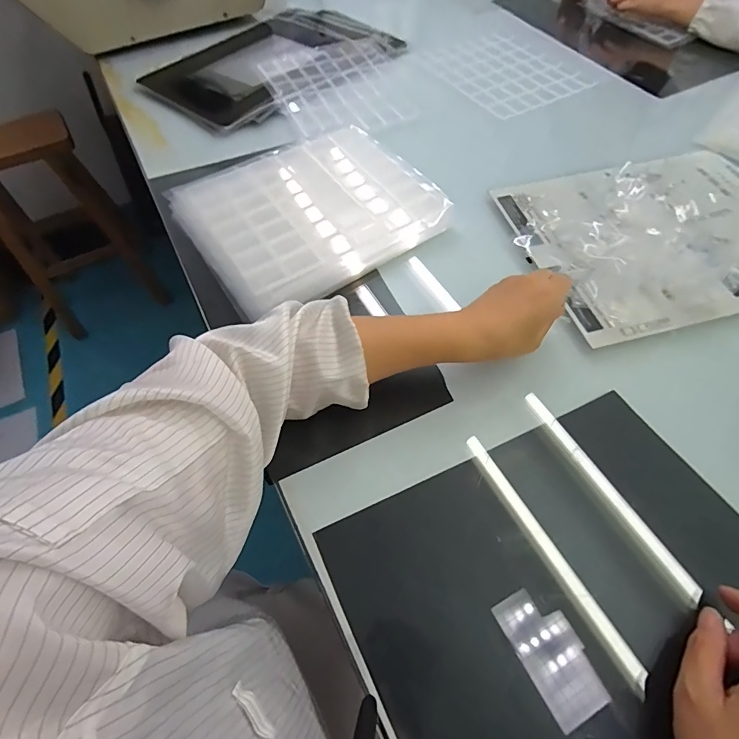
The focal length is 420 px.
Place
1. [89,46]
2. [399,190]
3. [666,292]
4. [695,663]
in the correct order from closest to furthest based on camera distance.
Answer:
[695,663], [666,292], [399,190], [89,46]

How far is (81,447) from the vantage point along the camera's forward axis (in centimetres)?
19.9

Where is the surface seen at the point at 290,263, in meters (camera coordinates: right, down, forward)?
(-0.087, -0.118, 0.470)

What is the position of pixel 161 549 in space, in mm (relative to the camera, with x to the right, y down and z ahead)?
(-92, 80, 183)

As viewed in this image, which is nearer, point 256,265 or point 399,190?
point 256,265

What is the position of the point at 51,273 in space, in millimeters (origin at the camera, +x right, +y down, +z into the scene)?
(-1097, -328, 1475)

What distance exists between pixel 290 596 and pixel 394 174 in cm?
54.9

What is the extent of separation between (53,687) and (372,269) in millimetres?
430

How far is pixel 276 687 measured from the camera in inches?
10.16

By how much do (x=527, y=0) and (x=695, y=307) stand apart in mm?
1093

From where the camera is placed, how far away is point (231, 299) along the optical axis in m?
0.456

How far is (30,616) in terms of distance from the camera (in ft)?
0.435

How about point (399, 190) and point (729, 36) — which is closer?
point (399, 190)

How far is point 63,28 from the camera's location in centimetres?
73.6

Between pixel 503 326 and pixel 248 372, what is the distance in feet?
0.693

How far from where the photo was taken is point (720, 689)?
0.244 m

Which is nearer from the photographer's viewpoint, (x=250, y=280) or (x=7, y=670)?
(x=7, y=670)

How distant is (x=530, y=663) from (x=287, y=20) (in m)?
2.723

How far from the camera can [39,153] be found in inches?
46.53

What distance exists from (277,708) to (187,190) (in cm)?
54.9

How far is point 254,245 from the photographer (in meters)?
0.481

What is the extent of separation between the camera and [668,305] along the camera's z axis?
1.473ft

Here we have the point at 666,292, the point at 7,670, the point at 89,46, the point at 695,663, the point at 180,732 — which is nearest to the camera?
the point at 7,670
